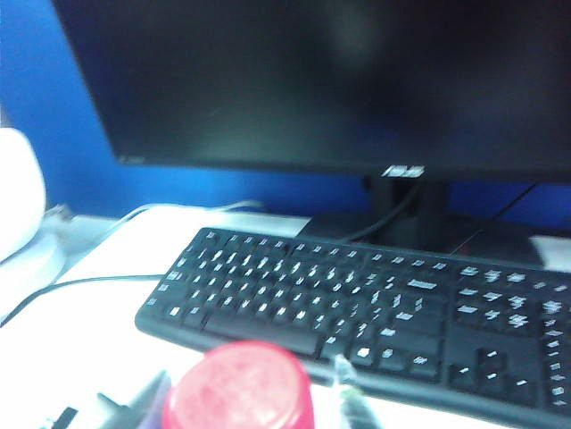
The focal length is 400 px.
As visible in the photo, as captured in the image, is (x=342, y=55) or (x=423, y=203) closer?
(x=342, y=55)

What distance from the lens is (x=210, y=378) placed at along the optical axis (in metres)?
0.084

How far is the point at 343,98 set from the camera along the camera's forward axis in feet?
1.053

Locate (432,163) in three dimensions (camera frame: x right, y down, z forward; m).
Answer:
(0.114, -0.040, 0.328)

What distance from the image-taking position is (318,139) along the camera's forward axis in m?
0.350

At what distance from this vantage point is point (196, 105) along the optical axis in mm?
371

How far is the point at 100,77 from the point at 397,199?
1.017ft

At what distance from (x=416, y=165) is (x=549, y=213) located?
0.232 metres

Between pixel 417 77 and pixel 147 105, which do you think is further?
pixel 147 105

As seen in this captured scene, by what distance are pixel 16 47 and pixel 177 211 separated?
0.340 metres

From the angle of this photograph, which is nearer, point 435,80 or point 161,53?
point 435,80

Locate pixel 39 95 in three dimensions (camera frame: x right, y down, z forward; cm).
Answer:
(-39.3, -18.5, 63.8)

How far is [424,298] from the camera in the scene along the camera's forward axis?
0.362 m

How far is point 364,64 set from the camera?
0.985ft

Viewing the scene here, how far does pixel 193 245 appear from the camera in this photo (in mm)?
475

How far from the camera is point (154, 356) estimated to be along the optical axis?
0.382 m

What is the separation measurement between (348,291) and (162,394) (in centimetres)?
30.3

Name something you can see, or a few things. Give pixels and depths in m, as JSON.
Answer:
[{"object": "cap", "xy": [241, 387], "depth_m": 0.082}]
